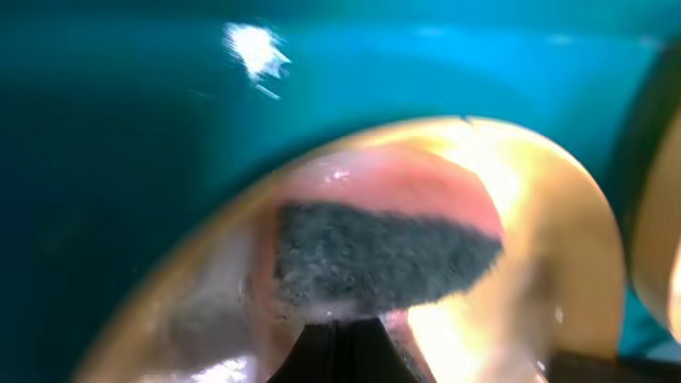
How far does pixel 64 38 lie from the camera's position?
0.06 metres

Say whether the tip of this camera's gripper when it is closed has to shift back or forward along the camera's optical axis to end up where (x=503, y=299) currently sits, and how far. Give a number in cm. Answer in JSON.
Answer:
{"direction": "forward", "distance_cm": 3.4}

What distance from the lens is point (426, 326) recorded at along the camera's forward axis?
0.379 feet

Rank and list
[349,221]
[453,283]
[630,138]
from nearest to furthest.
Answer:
[349,221] < [453,283] < [630,138]

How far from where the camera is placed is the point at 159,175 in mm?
77

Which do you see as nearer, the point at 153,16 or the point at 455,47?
the point at 153,16

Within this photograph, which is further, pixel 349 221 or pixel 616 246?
pixel 616 246

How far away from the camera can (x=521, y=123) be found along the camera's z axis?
115mm

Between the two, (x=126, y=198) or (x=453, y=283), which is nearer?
(x=126, y=198)

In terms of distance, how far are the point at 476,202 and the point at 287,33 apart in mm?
75

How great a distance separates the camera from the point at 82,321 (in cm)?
7.9

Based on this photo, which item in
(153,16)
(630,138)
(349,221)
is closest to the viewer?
(153,16)

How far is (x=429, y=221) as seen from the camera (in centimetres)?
10.3

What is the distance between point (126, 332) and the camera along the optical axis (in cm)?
8.3

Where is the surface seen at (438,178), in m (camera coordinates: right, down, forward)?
(0.029, -0.004, 0.102)

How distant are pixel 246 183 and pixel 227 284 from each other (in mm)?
27

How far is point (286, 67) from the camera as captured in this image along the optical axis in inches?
3.18

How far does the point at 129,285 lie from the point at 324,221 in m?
0.05

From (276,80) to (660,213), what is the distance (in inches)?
6.00

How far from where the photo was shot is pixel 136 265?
81 millimetres

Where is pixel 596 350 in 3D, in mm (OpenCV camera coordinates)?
(106, 66, 142)

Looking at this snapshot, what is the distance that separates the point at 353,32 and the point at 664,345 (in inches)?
9.59

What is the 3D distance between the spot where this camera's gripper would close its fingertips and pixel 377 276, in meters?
0.01

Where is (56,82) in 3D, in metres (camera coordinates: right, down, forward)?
(-0.055, -0.021, 0.066)

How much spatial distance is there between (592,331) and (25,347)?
0.19 metres

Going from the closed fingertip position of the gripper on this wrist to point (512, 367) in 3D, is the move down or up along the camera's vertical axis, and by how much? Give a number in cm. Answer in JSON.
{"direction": "down", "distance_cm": 3.7}

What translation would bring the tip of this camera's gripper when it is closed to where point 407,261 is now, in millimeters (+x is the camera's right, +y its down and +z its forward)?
(20, -13, 7)
